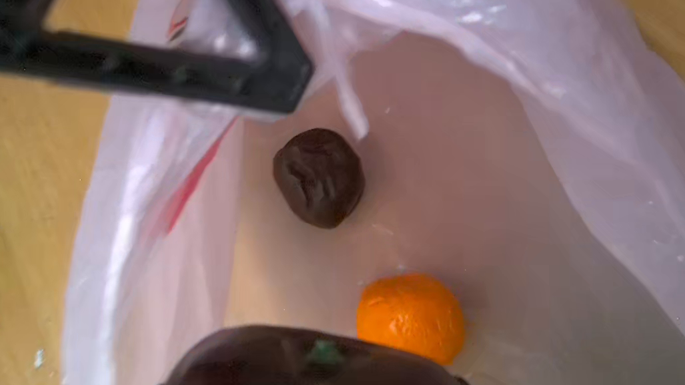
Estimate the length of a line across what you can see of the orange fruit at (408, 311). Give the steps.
Real span ~ 5.5 cm
Opposite edges: (361, 297), (464, 328)
Span in the image = sqrt((464 - 361)**2 + (328 - 297)**2) = 108 px
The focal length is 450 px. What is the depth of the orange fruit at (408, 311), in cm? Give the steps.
Distance = focal length * real span / span in the image = 450 * 5.5 / 108 = 22.9 cm
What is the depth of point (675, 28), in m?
0.33
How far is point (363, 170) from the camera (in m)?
0.32
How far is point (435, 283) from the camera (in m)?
0.24
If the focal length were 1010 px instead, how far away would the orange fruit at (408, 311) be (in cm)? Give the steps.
Distance = focal length * real span / span in the image = 1010 * 5.5 / 108 = 51.4 cm
